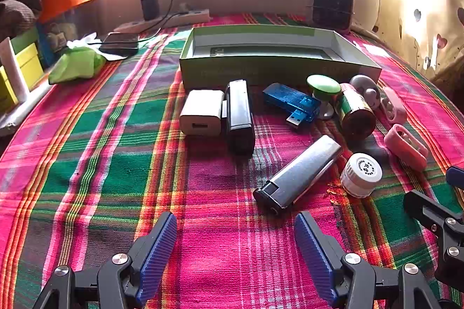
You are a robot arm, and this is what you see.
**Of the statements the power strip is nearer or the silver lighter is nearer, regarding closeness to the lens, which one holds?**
The silver lighter is nearer.

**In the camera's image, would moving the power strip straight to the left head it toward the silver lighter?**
No.

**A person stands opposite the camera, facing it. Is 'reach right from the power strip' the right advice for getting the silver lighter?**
No.

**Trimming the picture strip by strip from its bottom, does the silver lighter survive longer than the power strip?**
No.

